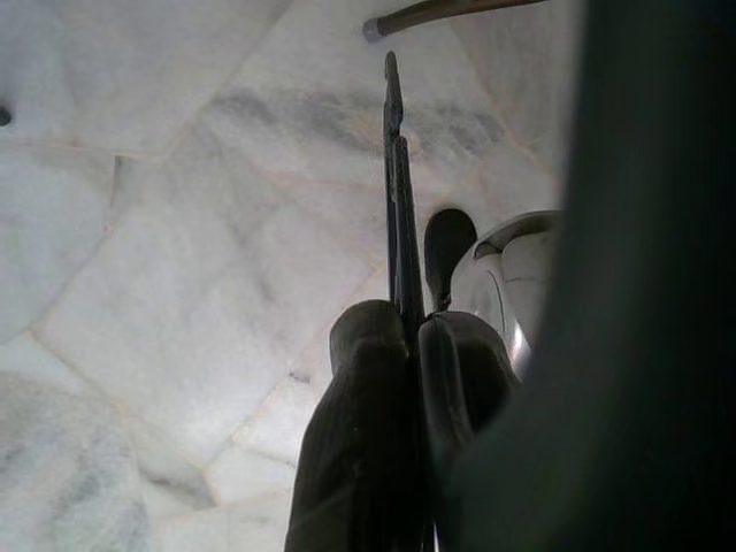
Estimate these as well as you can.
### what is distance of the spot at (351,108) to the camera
Estimated at 0.61 m.

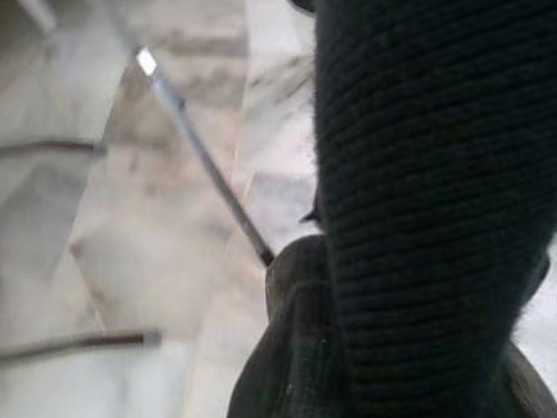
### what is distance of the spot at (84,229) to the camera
Estimated at 1.03 m.

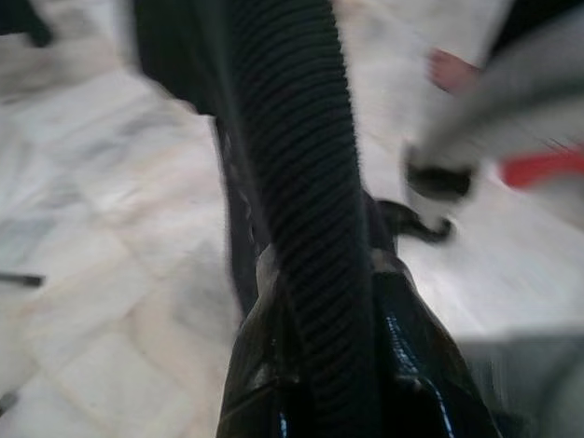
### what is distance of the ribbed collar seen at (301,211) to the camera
Estimated at 0.06 m.

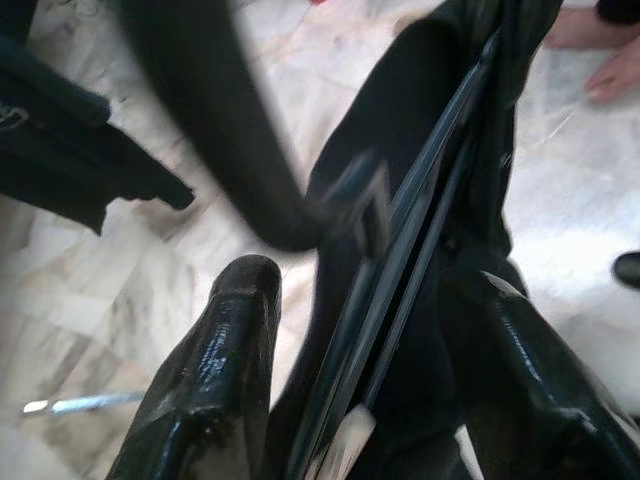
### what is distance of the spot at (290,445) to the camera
Estimated at 0.09 m.

